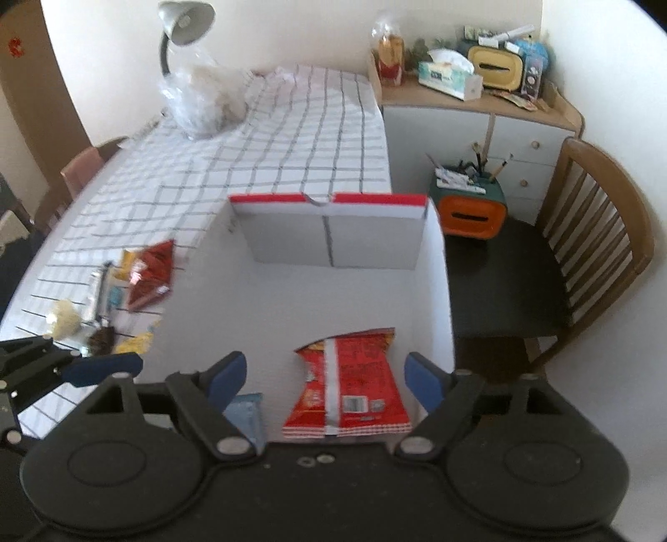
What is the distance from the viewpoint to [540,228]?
0.81m

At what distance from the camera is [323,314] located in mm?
334

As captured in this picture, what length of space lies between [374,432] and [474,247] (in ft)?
2.25

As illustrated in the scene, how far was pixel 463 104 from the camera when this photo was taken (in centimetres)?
62.6

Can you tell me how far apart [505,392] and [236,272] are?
311 millimetres

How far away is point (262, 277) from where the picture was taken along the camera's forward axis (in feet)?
1.22

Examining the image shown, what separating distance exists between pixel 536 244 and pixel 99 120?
68.63 inches

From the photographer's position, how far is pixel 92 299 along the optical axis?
0.36 meters

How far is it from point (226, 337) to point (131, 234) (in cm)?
31.1

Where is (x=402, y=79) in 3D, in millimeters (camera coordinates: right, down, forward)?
(213, -580, 722)

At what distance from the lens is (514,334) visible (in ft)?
2.07

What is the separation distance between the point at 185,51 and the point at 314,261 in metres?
0.74

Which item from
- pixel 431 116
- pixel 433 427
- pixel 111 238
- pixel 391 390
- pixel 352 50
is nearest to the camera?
pixel 433 427

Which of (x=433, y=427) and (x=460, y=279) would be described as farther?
(x=460, y=279)

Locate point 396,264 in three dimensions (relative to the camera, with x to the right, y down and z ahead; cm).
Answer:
(7.9, -2.3, 35.0)

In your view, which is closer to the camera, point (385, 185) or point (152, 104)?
point (385, 185)

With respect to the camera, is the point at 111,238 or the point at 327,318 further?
the point at 111,238

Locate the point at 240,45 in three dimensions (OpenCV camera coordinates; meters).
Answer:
(-0.291, -0.795, 0.777)

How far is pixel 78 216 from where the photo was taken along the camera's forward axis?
546 millimetres

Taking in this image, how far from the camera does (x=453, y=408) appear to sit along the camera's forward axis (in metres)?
0.07

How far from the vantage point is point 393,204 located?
0.28 metres

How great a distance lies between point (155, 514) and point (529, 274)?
88.1 centimetres

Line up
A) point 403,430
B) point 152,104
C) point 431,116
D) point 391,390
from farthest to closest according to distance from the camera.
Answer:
point 152,104 > point 431,116 > point 391,390 > point 403,430
